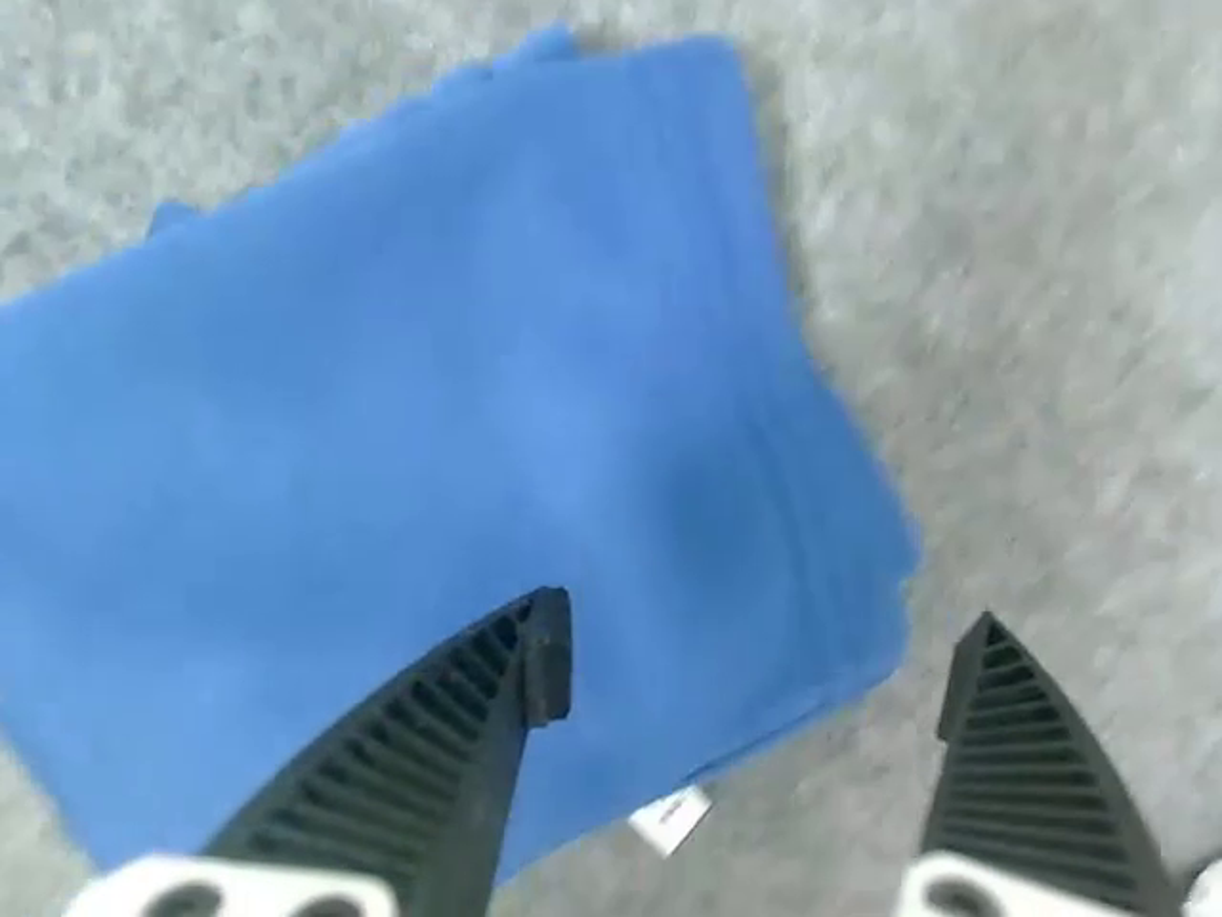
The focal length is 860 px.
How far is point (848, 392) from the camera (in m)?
0.20
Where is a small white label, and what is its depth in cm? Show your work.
Position in the image: (669, 820)
Opposite edges: (645, 840), (698, 787)
Size in the image = √((698 − 645)² + (840 − 787)²) = 75 px
Physical size ≈ 1.7 cm
Distance from the camera = focal length × physical size / size in the image = 860 × 1.7 / 75 = 19.5 cm
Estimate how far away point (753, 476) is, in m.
0.19
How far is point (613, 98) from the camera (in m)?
0.17
